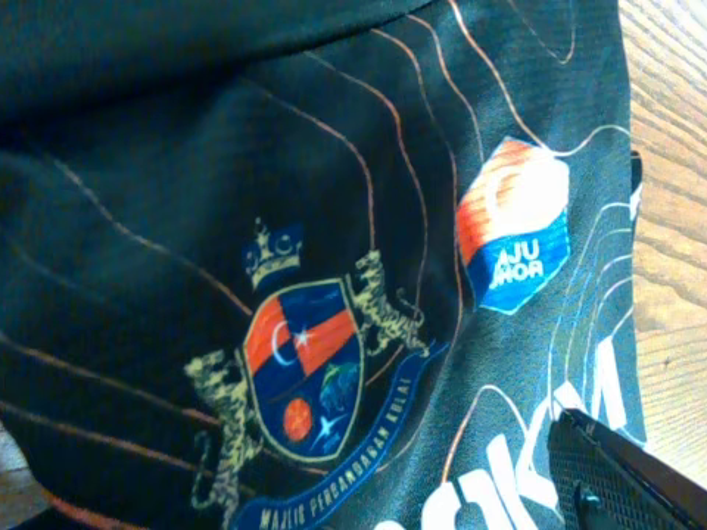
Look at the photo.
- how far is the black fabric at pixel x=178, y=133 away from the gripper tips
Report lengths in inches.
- approximately 2.7 inches
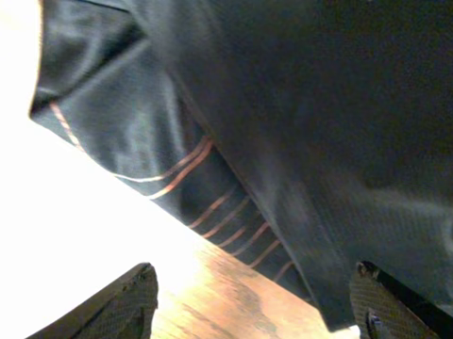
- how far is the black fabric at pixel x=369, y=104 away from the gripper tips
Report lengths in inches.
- approximately 2.9 inches
